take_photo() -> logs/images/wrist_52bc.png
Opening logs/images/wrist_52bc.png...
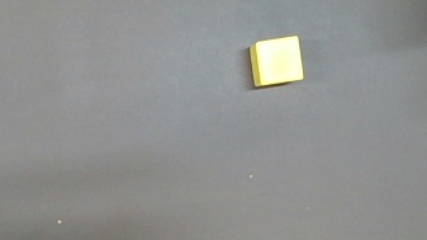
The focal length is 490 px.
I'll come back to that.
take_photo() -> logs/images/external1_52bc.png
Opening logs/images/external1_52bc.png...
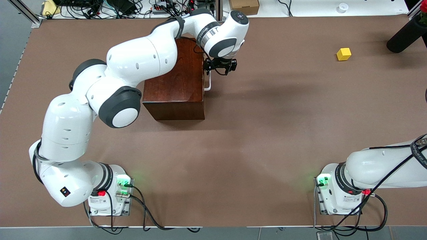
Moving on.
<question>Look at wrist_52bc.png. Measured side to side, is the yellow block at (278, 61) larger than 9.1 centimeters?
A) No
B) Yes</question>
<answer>A)</answer>
